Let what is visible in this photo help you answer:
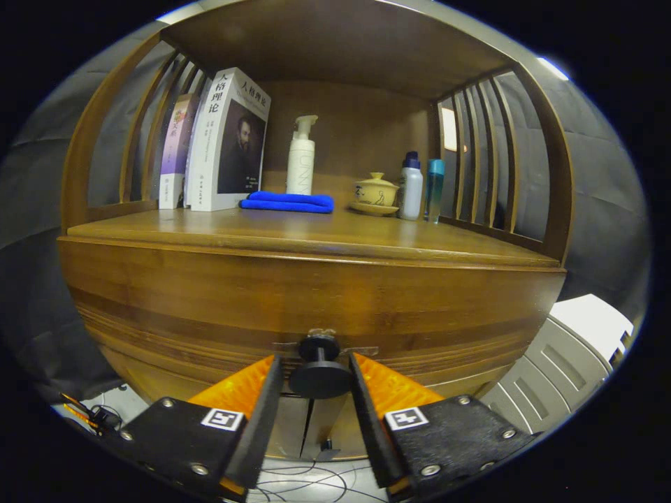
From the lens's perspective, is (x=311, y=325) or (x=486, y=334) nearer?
(x=311, y=325)

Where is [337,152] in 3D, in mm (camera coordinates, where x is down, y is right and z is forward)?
(-247, 8, 456)

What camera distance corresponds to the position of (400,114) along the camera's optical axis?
43.8 cm

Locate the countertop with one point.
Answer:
(307, 234)

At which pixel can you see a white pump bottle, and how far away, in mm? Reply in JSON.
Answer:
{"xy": [300, 158], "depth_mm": 350}

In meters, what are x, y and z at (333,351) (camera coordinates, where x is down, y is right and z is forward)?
(0.077, 0.000, 0.141)

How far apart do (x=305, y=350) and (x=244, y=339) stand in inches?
1.74

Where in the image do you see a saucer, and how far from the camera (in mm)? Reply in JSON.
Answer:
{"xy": [374, 209], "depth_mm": 372}

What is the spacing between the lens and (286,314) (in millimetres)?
140

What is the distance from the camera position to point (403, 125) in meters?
0.45

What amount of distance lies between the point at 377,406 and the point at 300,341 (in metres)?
0.08

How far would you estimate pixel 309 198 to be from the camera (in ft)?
1.09

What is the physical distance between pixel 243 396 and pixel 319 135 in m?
0.51

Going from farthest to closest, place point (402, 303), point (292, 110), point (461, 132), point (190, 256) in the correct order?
1. point (292, 110)
2. point (461, 132)
3. point (402, 303)
4. point (190, 256)

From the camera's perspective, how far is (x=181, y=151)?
0.861 ft

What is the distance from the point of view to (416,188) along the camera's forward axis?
1.205 ft

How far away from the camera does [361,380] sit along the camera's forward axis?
10.3 centimetres

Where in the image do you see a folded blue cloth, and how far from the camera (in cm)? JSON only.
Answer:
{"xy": [288, 202], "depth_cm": 32.4}

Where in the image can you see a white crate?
(566, 349)

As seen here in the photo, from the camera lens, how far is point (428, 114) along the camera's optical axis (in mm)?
440

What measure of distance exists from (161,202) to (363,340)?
354 millimetres

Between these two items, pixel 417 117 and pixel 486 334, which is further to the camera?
pixel 417 117
